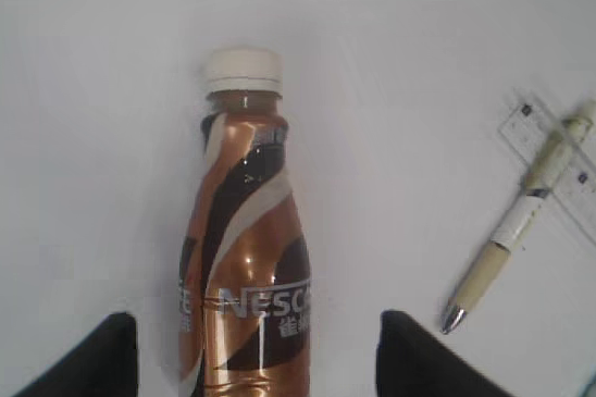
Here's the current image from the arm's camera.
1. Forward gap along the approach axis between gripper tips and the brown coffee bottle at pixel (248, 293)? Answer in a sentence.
The forward offset of the brown coffee bottle at pixel (248, 293) from the gripper's fingertips along the approach axis is 8.1 cm.
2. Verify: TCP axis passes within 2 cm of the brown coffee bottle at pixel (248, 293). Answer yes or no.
No
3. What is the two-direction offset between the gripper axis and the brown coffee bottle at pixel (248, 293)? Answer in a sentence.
The in-plane displacement from the gripper axis to the brown coffee bottle at pixel (248, 293) amounts to 0.3 cm to the left and 3.2 cm down.
